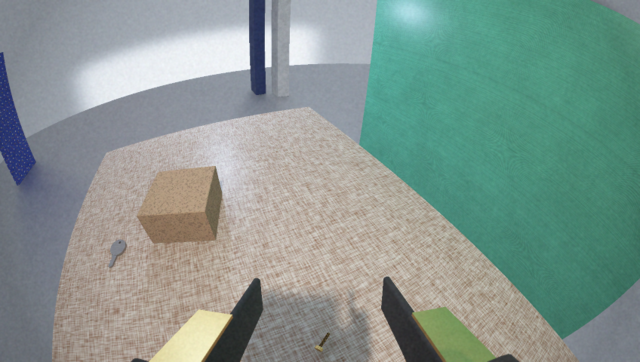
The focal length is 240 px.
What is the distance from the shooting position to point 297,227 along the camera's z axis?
27.6 centimetres

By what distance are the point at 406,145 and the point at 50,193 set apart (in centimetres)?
258.0

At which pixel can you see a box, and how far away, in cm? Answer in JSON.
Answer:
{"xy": [183, 206], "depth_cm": 22.3}

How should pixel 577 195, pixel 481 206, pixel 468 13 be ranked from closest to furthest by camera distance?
pixel 577 195 < pixel 468 13 < pixel 481 206

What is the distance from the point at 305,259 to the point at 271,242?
0.145 ft

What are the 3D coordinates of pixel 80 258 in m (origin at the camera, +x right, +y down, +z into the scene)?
(-0.318, 0.103, 0.188)

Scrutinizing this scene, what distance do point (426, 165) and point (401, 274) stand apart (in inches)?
15.23

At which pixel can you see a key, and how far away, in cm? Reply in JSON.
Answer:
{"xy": [117, 250], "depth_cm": 20.9}

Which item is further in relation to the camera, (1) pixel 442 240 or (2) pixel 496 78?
(2) pixel 496 78

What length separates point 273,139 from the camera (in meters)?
0.446

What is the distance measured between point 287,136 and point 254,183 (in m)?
0.157

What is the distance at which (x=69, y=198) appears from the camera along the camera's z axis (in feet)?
3.527

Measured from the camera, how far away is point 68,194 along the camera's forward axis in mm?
1109

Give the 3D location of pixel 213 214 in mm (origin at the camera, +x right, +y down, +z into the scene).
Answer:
(-123, 39, 252)

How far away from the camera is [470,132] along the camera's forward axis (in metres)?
0.409

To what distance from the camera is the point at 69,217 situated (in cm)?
94.7

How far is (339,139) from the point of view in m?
0.461

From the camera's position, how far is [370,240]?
264mm

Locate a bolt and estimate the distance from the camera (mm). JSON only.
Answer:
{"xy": [321, 343], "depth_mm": 165}

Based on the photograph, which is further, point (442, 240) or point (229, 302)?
point (442, 240)
